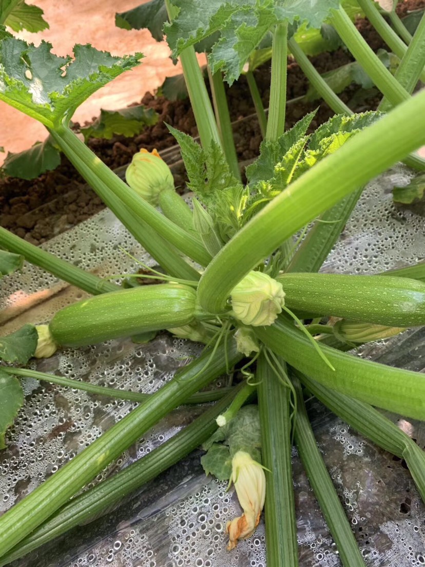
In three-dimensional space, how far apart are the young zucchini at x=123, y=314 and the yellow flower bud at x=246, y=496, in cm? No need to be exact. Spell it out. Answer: twenty-two centimetres
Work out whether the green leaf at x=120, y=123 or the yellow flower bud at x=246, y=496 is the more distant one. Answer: the green leaf
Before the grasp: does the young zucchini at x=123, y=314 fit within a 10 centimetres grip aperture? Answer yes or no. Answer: yes
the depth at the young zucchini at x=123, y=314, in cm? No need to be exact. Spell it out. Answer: eighty-three centimetres
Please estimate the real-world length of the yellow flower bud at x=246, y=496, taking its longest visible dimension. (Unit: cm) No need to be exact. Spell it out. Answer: ten centimetres
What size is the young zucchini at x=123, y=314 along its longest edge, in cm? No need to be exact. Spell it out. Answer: fifteen centimetres
